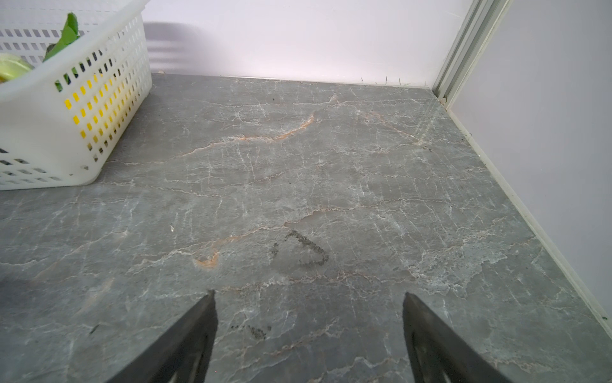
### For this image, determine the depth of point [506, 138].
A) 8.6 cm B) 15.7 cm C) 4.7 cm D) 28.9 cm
D)

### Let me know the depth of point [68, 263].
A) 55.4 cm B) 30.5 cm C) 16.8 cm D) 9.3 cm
C)

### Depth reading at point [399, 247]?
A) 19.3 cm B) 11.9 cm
A)

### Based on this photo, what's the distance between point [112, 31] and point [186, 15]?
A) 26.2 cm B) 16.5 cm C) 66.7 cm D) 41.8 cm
B)

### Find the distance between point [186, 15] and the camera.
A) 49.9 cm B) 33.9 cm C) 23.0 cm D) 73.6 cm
B)

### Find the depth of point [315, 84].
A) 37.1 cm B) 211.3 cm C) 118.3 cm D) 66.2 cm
A)

